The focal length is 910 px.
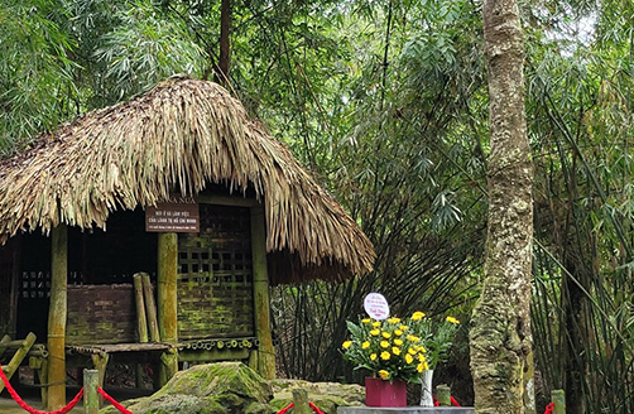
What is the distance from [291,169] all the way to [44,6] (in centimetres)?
357

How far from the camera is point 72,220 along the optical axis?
26.5ft

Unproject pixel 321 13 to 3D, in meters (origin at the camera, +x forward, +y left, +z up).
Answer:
(11.84, -0.05, 2.50)

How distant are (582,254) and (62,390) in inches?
206

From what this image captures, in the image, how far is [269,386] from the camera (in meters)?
7.03

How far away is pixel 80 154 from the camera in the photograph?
8626 millimetres

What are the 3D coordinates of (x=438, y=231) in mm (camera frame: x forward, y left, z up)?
(9088, -1213, -247)

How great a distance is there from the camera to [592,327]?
368 inches

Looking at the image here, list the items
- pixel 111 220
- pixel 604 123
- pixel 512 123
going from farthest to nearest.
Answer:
pixel 111 220, pixel 604 123, pixel 512 123

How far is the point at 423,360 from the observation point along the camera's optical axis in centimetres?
599

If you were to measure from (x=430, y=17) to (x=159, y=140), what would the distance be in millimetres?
2933

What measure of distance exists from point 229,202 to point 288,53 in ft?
9.52

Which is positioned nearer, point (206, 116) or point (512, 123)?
point (512, 123)

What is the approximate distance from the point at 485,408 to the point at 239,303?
5.39 meters

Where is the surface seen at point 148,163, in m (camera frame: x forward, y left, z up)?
(8.60, 1.60, 0.41)

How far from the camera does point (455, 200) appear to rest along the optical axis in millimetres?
9479

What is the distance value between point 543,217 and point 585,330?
1.23 metres

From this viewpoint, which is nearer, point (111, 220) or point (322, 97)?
point (111, 220)

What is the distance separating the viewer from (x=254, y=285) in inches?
386

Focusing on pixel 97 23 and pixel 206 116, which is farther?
pixel 97 23

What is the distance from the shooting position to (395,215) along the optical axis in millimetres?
10280

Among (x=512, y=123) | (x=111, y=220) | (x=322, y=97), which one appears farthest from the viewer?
(x=322, y=97)

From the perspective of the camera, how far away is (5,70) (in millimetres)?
9871
